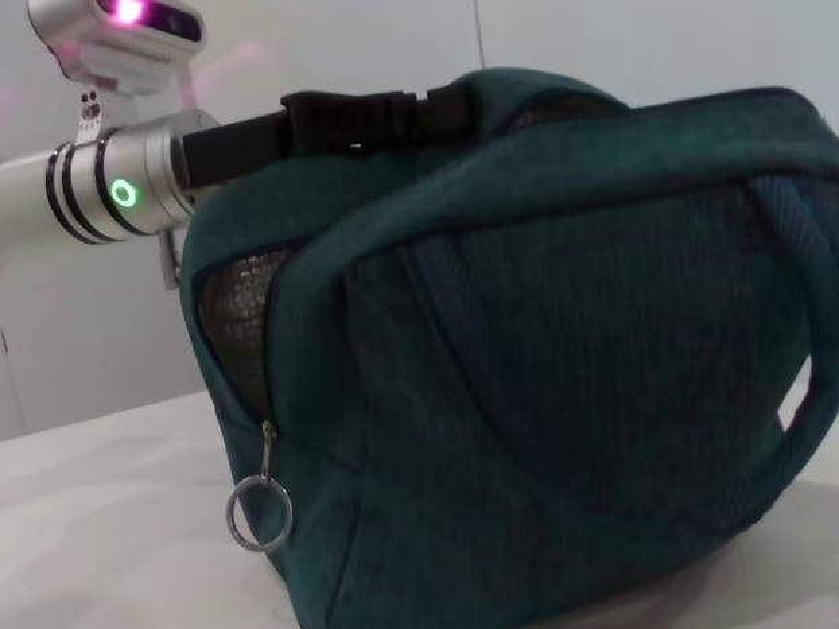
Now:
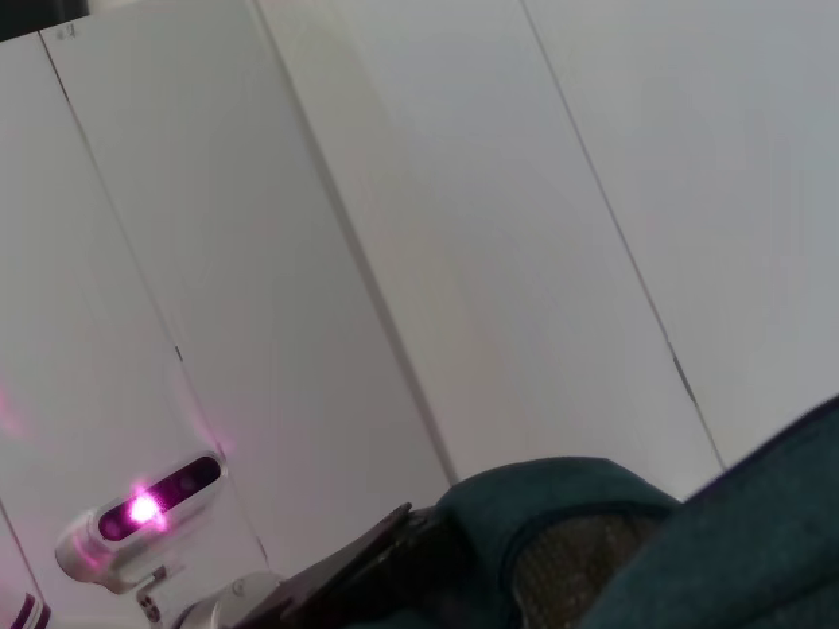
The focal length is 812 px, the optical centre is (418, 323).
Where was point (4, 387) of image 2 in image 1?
out of view
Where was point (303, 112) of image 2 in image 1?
out of view
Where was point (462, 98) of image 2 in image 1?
out of view
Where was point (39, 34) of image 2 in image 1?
out of view
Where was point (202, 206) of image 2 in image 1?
out of view
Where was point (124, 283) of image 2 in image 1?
out of view
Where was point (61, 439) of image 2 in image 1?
out of view
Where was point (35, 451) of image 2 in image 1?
out of view
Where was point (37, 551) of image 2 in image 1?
out of view
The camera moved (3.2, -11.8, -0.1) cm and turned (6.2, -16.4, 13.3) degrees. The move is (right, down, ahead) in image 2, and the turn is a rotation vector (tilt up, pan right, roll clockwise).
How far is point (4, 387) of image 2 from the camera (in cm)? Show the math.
In image 1: out of view, so can't triangulate
Depth by eye: about 134.2 cm
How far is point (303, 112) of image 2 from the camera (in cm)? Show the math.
In image 1: out of view, so can't triangulate
Depth by eye: about 139.4 cm
